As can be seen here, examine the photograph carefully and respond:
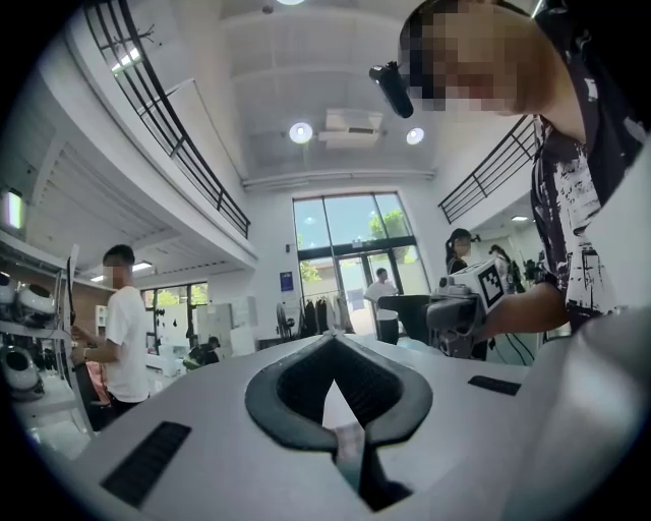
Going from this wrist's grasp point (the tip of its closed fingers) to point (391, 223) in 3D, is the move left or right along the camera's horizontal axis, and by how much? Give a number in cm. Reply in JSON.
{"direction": "right", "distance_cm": 210.0}

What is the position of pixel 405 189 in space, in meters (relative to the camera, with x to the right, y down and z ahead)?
(2.809, -2.601, 5.115)

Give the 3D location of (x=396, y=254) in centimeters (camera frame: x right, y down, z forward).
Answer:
(211.5, -14.7, 468.4)

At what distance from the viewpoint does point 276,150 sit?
4267mm

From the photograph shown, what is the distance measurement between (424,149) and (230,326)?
837.6cm

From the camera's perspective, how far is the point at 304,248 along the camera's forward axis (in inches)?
177.18

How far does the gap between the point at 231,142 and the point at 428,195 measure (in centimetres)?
668.7

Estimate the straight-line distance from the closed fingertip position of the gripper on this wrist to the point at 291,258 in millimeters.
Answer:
4171

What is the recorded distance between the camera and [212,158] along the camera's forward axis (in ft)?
8.383

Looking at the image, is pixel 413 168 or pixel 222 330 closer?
pixel 222 330

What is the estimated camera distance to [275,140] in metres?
3.953

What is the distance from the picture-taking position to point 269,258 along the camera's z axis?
13.423ft

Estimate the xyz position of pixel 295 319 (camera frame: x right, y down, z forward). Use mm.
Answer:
(-869, 1510, 3703)

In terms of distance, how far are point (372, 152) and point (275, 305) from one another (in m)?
5.929

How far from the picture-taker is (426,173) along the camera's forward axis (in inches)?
190.97

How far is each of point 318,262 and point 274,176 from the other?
2988 mm

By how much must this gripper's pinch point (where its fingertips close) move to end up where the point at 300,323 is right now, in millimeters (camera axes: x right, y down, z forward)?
(-726, 1512, 3477)

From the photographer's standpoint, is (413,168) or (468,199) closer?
(468,199)

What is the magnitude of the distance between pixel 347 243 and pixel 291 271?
1.844m

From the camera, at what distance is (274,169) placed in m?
4.769

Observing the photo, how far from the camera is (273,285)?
3.898m

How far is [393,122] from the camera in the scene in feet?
12.195

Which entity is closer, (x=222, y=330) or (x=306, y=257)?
(x=222, y=330)

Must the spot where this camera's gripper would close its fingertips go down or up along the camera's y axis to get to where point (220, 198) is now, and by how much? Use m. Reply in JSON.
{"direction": "up", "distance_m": 1.344}

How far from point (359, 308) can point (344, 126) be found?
5099mm
